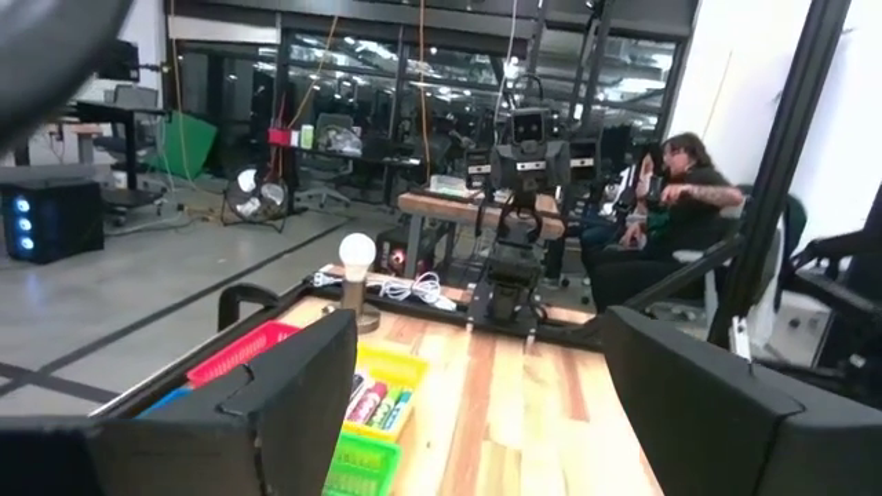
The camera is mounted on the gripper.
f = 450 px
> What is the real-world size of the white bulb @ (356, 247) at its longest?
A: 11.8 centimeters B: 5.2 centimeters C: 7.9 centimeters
C
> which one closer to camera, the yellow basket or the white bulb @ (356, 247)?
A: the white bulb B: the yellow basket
B
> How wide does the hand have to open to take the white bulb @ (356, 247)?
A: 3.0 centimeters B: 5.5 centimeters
B
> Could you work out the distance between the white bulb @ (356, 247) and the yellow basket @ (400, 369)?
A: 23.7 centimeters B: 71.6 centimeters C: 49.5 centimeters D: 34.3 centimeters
A
